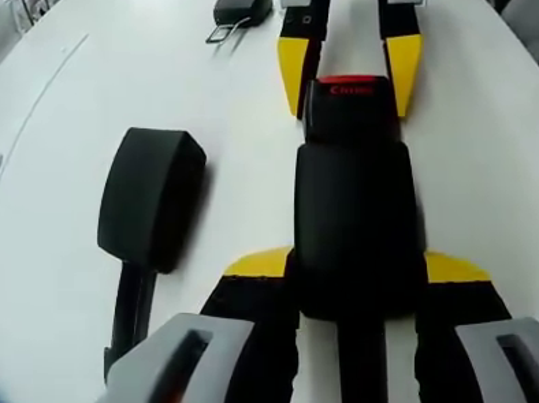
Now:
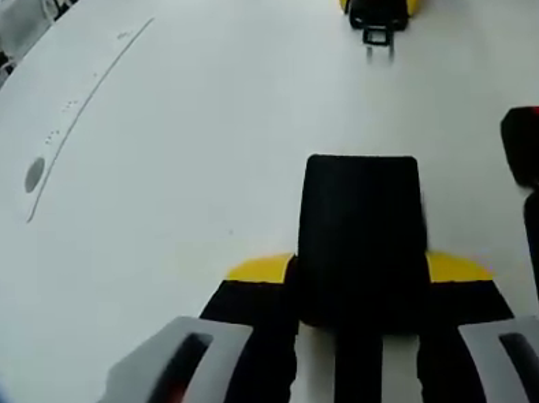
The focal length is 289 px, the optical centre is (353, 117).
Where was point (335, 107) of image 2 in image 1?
[180, 93]
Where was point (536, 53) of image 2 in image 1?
hidden
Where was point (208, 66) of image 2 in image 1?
[112, 68]
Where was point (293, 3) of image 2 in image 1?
[188, 9]
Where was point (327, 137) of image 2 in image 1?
[166, 117]
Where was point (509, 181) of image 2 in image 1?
hidden
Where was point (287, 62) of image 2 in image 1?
[162, 60]
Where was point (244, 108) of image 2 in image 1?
[123, 99]
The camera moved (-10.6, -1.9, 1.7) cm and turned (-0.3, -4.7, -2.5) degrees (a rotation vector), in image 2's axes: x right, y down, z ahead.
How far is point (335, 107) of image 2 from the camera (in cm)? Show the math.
Match in image 1: (180, 93)
Lens distortion: too large to triangulate
Depth ≈ 18.8 cm
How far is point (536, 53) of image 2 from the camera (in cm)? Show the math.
Match in image 1: hidden, so can't triangulate
Depth ≈ 22.7 cm
